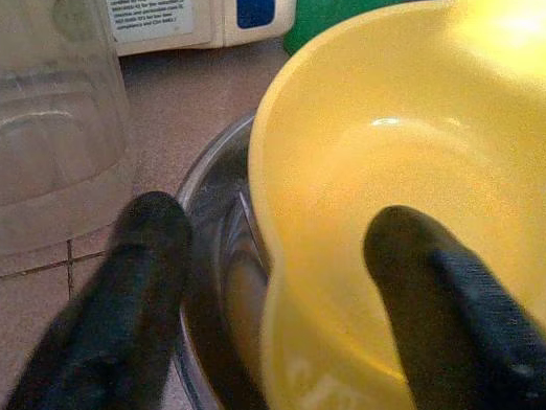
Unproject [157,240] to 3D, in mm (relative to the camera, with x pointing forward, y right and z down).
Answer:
(82, -23, 7)

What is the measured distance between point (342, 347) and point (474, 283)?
6.2 cm

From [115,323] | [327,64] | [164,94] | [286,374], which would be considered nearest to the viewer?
[115,323]

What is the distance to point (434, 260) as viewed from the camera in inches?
3.05

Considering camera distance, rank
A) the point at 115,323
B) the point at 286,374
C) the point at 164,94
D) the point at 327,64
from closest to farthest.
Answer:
1. the point at 115,323
2. the point at 286,374
3. the point at 327,64
4. the point at 164,94

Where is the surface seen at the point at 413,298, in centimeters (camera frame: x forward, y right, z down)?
(8.3, 2.7, 1.8)

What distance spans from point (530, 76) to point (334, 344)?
0.113 metres

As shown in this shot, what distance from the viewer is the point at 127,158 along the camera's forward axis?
0.168m

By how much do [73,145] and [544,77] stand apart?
170mm

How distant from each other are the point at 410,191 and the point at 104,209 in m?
0.116

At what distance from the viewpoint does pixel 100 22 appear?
0.161 metres

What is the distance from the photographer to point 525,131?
154 millimetres

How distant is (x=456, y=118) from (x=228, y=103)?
0.101 meters

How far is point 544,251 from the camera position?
0.149m

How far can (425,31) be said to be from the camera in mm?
151

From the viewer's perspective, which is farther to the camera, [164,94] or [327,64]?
[164,94]

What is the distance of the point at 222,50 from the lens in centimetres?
22.6

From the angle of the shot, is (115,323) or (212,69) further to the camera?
(212,69)

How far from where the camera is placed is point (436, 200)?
158 millimetres

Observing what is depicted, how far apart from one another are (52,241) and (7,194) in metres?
0.023

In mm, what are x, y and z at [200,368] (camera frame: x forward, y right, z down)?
(111, -19, 43)

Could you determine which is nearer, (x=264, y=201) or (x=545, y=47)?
(x=264, y=201)

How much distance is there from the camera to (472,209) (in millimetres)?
159
